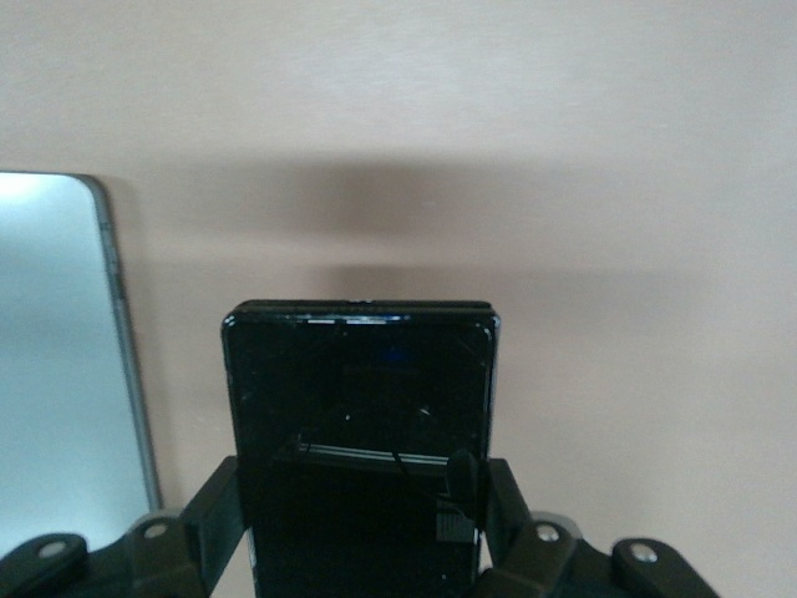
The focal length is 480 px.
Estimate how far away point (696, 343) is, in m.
0.219
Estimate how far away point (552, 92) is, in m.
0.186
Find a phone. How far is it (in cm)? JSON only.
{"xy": [358, 398], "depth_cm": 13.0}
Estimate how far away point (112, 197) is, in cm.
20.3
